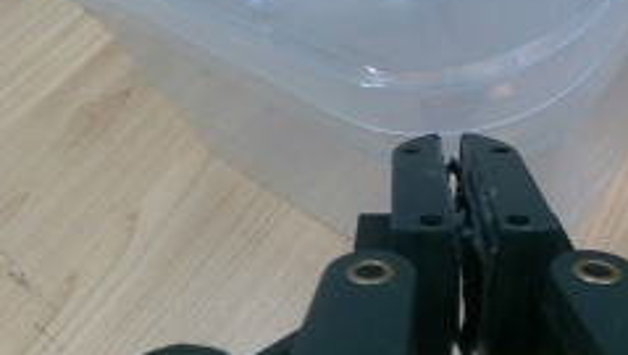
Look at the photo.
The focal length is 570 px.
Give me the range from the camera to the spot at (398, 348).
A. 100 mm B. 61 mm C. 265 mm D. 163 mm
B.
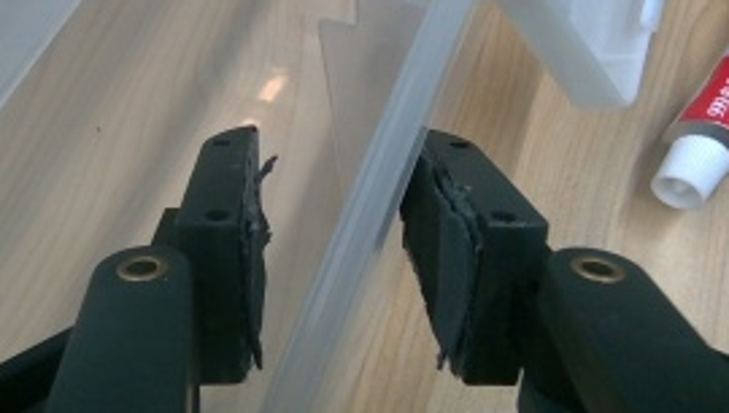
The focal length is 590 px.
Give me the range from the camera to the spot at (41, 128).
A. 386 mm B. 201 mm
B.
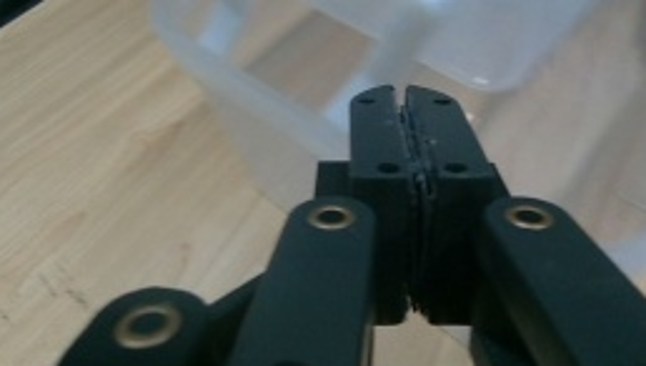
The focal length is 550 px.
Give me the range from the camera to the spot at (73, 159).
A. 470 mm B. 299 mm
B.
